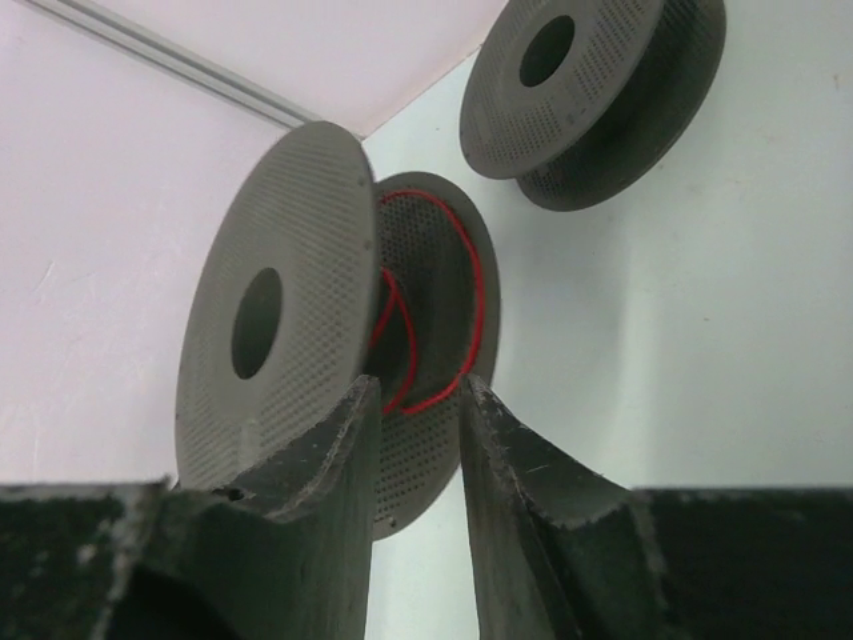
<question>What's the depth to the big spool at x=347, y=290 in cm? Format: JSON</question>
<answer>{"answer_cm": 21.6}</answer>
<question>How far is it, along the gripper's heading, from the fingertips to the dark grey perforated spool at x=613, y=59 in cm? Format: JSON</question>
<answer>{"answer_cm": 26.8}</answer>
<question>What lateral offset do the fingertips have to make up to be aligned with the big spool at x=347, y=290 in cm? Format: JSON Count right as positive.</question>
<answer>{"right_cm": -2.7}</answer>
